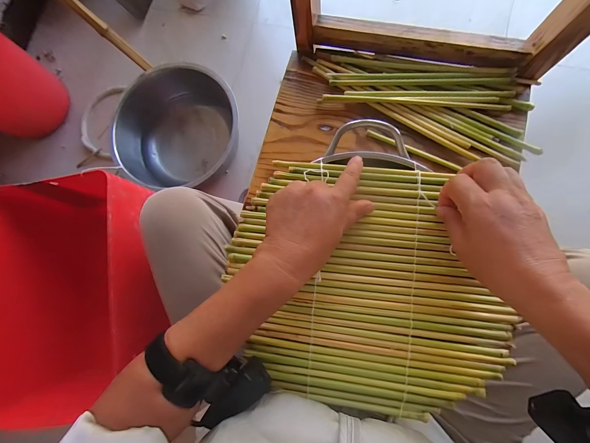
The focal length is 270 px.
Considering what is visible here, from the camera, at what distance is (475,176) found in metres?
0.256

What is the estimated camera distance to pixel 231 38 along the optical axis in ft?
3.141

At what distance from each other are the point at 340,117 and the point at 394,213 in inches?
7.51

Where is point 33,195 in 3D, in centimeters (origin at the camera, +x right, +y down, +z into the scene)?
(-42.7, -4.2, 44.3)

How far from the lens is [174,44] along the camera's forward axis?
114.4cm

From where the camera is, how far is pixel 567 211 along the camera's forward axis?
0.816 m

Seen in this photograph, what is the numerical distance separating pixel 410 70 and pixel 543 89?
80.2 centimetres

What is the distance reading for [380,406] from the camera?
10.81 inches

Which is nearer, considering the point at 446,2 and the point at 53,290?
the point at 53,290

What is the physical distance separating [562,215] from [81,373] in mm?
1291

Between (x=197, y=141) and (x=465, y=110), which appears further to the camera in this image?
(x=197, y=141)

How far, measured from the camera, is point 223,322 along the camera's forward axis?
23.0 cm

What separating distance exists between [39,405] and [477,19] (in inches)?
56.84

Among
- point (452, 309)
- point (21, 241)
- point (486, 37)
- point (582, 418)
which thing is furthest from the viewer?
point (21, 241)

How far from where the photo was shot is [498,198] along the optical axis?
22.2cm

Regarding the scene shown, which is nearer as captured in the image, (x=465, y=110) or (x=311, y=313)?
(x=311, y=313)

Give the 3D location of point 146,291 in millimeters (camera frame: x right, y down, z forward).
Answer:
(-232, 110, 422)

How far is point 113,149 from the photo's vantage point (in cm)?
78.1

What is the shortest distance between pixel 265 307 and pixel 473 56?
1.432ft

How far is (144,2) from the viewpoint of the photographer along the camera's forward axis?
108.7 cm

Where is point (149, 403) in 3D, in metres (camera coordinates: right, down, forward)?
(-0.118, 0.148, 0.220)

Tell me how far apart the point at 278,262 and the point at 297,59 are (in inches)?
14.40

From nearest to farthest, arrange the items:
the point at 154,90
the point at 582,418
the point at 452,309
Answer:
the point at 582,418
the point at 452,309
the point at 154,90
